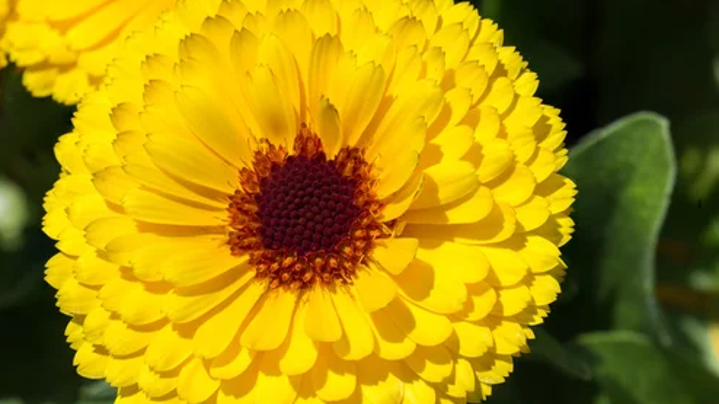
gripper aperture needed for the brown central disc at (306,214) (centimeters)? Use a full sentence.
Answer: A grasp on the brown central disc at (306,214) requires a jaw opening of about 1.9 centimeters.
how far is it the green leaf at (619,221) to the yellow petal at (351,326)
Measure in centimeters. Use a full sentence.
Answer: The vector from the green leaf at (619,221) to the yellow petal at (351,326) has a length of 6.5 centimeters.
